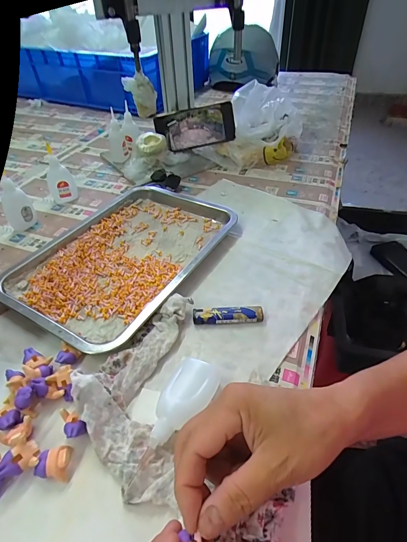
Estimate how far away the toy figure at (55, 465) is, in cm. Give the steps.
Opposite edges: (34, 466), (68, 466)
Physical span ≈ 2.8 cm
Apparent span = 68 - 34 = 34 px
Focal length ≈ 330 px
Distance from the camera = focal length * physical span / apparent span = 330 * 2.8 / 34 = 27.2 cm
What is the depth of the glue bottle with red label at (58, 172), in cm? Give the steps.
Opposite edges: (46, 142), (65, 203)
Physical span ≈ 11.1 cm
Apparent span = sqrt((65 - 46)^2 + (203 - 142)^2) = 64 px
Distance from the camera = focal length * physical span / apparent span = 330 * 11.1 / 64 = 57.2 cm
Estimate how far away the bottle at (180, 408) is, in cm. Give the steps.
Opposite edges: (209, 363), (150, 446)
Physical span ≈ 9.2 cm
Apparent span = sqrt((209 - 150)^2 + (446 - 363)^2) = 102 px
Distance from the camera = focal length * physical span / apparent span = 330 * 9.2 / 102 = 29.8 cm
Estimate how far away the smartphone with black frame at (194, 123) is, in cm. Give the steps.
Opposite edges: (155, 132), (234, 116)
Physical span ≈ 17.1 cm
Apparent span = sqrt((234 - 155)^2 + (132 - 116)^2) = 81 px
Distance from the camera = focal length * physical span / apparent span = 330 * 17.1 / 81 = 69.7 cm
